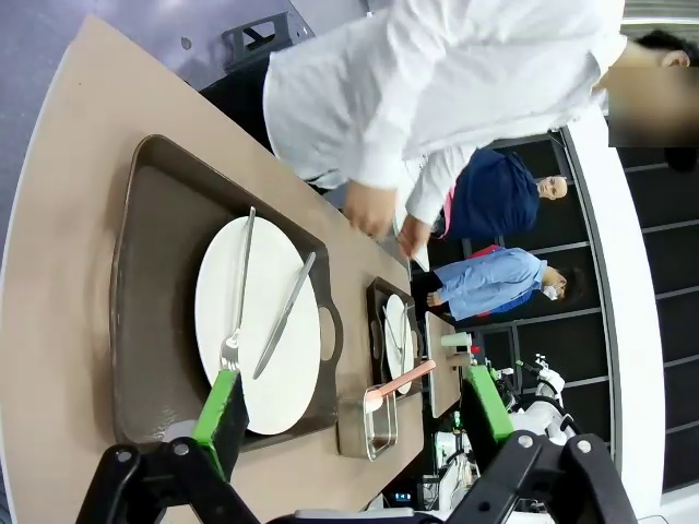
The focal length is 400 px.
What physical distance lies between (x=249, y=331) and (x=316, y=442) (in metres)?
0.232

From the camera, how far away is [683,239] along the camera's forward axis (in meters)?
3.456

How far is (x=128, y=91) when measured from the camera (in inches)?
12.32

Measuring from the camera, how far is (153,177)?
1.121ft

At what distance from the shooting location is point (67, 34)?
38.27 inches

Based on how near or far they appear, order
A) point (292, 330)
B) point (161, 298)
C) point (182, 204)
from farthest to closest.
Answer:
point (292, 330)
point (182, 204)
point (161, 298)

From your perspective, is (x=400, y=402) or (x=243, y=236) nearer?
(x=243, y=236)

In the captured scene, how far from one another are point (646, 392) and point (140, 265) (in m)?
4.785

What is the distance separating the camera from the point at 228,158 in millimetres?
462

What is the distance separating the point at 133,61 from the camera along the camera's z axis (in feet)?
1.042

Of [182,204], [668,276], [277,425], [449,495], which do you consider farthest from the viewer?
[668,276]

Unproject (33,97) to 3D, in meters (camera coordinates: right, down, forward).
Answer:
(-0.997, -0.539, 0.878)

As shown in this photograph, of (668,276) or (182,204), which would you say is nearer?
(182,204)

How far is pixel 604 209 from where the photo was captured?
378.8 cm

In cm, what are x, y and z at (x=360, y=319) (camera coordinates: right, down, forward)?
(2.5, 10.6, 81.4)

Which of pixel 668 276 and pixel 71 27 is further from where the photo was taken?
pixel 668 276

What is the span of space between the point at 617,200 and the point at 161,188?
4.751 meters

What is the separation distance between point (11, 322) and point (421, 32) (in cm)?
56.6

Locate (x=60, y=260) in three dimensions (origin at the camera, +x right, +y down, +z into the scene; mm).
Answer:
(-212, -6, 238)

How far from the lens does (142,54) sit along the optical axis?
330mm

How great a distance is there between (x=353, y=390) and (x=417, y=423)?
0.529 m

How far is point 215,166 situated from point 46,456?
35.3 cm

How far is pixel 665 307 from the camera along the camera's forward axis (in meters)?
3.461
